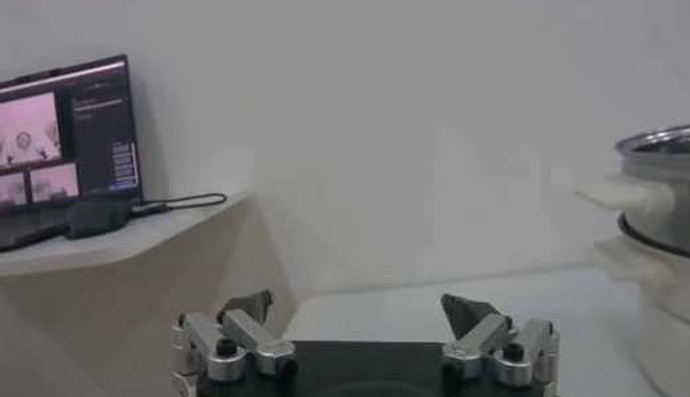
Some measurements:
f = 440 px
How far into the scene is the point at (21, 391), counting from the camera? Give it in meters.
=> about 0.920 m
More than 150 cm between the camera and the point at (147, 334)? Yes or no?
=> no
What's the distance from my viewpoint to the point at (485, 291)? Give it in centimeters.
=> about 65.5 cm
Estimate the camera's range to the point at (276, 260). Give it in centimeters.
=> about 76.9 cm
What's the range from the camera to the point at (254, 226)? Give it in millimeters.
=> about 766 mm
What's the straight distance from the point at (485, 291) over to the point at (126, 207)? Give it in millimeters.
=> about 527 mm
